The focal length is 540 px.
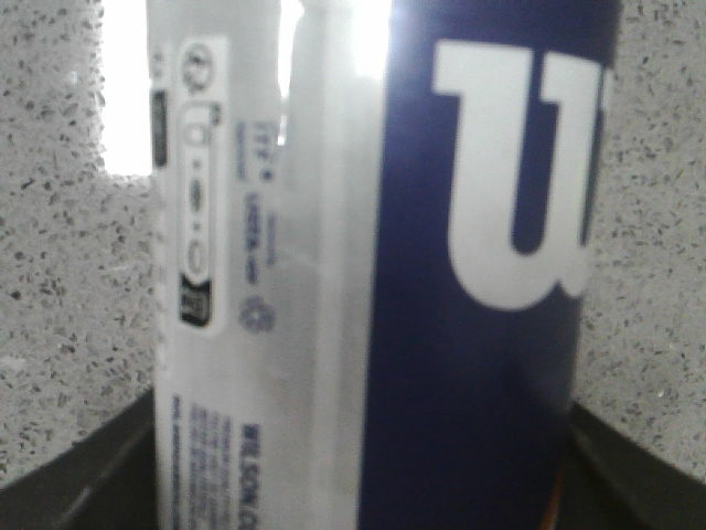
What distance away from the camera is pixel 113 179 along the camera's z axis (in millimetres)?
135

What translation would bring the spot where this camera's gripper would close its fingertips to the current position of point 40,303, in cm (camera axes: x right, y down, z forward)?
(-8.2, -1.9, 2.3)

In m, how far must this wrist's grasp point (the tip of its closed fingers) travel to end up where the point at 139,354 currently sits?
0.07

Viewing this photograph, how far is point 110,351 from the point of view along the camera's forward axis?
14.5cm

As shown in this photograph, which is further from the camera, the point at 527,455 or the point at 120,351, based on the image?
the point at 120,351

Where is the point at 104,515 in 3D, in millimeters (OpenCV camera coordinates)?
(-31, 34, 70)

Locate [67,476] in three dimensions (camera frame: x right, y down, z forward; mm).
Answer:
(-36, 28, 69)

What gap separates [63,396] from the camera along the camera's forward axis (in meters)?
0.15

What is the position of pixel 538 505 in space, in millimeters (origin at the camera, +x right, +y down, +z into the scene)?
(24, 32, 69)

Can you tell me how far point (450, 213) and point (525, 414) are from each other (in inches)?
1.17

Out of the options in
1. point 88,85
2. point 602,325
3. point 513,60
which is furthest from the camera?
point 602,325

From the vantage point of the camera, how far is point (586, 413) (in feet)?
0.29

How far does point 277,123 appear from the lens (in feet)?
0.20

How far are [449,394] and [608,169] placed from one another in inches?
4.54

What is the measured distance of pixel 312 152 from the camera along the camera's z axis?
0.06 m

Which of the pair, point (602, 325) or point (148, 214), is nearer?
point (148, 214)

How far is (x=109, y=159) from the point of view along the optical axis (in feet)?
0.44

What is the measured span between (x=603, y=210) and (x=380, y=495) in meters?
0.12

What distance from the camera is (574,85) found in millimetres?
66

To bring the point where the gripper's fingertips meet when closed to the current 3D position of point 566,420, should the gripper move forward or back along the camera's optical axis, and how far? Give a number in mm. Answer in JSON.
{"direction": "back", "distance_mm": 36}

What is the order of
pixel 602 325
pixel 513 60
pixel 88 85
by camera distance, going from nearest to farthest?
pixel 513 60 → pixel 88 85 → pixel 602 325

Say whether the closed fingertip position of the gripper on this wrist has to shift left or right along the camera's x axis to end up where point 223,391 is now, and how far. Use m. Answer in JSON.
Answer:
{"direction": "left", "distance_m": 0.019}

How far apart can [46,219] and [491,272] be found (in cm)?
11.6

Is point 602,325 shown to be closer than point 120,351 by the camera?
No

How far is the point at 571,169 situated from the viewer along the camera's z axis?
69 mm

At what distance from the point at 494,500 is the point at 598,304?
115 millimetres

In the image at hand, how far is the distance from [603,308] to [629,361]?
0.02 m
